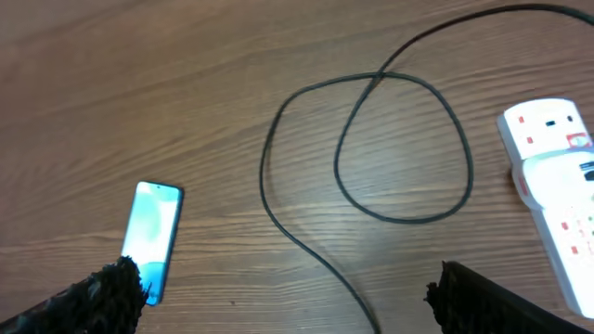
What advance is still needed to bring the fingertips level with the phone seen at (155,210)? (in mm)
Estimated 277 mm.

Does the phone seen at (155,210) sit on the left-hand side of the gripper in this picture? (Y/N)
Y

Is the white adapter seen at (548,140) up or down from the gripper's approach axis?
To aim directly at the white adapter seen at (548,140), the end effector must shift, in its own frame, down.

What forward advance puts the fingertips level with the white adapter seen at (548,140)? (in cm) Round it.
I'd say 21 cm.

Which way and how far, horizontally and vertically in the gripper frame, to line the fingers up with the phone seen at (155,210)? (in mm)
To center the phone seen at (155,210) on the tool axis, the gripper moves 193 mm left and 157 mm down.

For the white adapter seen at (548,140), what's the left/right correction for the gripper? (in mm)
For the white adapter seen at (548,140): 250 mm right.

